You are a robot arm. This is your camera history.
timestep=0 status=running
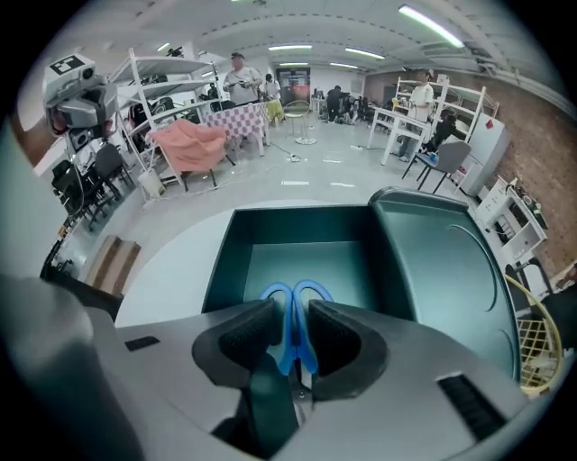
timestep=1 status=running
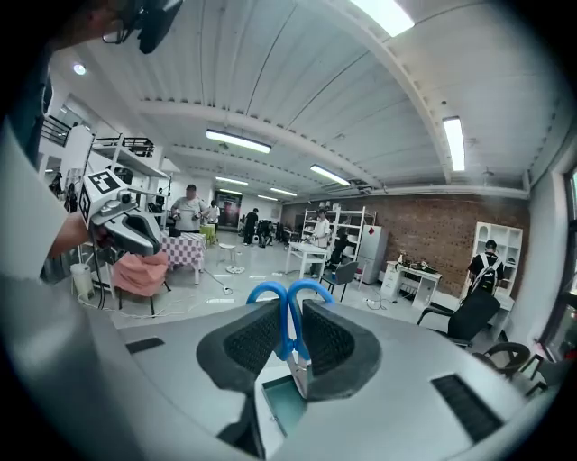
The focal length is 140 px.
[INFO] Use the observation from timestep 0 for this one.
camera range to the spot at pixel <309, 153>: 2.24 m
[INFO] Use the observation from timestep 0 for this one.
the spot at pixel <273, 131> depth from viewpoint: 3.40 m
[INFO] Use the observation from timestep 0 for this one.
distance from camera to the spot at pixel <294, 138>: 2.88 m
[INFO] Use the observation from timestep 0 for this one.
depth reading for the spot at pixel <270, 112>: 3.51 m
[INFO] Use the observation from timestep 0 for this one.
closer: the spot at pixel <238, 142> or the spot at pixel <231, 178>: the spot at pixel <231, 178>
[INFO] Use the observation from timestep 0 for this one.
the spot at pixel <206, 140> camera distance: 1.58 m
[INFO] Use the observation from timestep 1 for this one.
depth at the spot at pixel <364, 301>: 2.65 m
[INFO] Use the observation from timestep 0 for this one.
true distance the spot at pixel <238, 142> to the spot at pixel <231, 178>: 1.49 m
